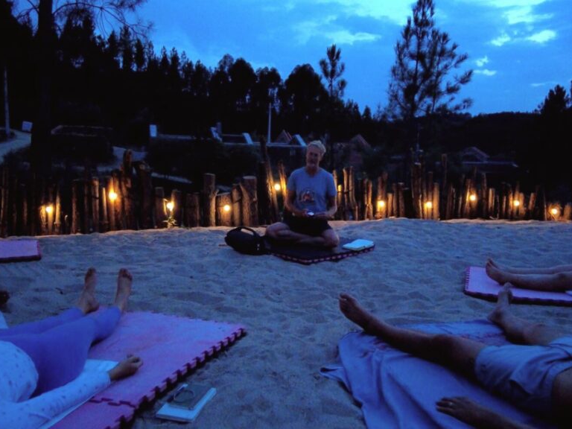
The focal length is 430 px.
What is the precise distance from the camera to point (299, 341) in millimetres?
2779

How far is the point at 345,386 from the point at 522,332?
1.08 m

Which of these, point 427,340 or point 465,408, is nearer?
point 465,408

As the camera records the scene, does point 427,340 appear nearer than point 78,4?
Yes

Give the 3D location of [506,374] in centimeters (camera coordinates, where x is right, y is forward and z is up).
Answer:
(102, 191, -74)

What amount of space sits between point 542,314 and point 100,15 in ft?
29.3

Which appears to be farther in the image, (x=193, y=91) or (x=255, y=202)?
(x=193, y=91)

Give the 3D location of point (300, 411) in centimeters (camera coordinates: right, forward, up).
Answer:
(7, 202, -93)

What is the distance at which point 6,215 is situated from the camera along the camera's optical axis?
222 inches

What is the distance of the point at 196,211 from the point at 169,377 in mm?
4357

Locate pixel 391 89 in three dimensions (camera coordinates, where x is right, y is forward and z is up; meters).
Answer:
(3.46, 13.78, 4.08)

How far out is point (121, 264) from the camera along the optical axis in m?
4.47

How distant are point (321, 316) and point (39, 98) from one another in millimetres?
7374

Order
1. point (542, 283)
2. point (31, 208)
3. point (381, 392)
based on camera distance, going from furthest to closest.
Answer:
point (31, 208) → point (542, 283) → point (381, 392)

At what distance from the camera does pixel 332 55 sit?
17.6 meters

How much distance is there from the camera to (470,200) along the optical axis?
315 inches

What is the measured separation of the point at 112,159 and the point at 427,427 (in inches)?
716

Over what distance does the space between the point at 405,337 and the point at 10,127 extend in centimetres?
2444

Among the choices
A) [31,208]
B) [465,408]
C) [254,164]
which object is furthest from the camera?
[254,164]

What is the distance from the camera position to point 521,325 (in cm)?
246

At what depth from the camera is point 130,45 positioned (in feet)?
32.6

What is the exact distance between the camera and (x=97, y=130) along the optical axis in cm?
1933

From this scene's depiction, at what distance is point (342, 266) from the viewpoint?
4547 millimetres
